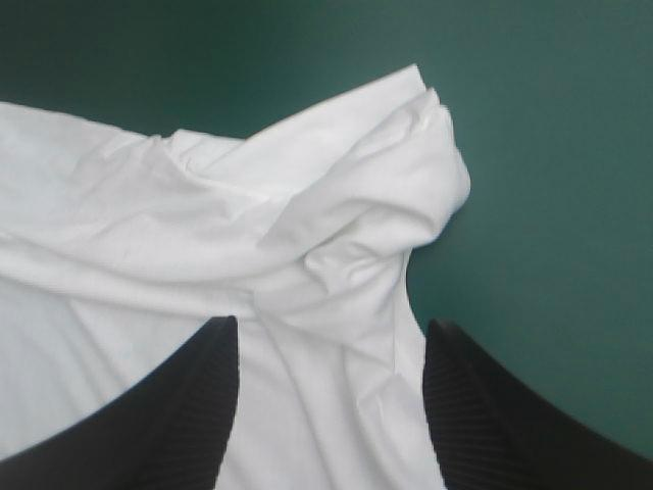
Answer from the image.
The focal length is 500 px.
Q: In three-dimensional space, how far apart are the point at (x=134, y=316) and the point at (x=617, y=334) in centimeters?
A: Approx. 31.4cm
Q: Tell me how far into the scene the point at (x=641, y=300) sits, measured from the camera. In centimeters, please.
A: Approx. 30.1cm
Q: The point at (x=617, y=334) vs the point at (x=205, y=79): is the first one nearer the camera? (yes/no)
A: Yes
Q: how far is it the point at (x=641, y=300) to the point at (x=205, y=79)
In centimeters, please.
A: Approx. 32.1cm
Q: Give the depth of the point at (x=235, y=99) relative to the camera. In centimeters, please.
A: Approx. 36.4cm
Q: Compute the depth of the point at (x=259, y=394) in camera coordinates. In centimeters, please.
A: Approx. 33.6cm
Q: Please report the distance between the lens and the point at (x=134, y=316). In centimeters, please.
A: Approx. 36.0cm
